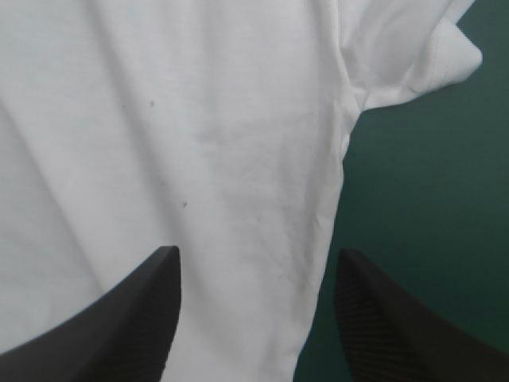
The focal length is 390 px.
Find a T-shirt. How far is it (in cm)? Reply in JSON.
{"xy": [186, 123], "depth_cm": 20.7}
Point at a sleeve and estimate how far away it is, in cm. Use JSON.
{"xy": [406, 49], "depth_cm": 19.4}
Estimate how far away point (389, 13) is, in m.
0.19
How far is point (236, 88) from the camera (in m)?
0.20
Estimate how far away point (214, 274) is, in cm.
21.5
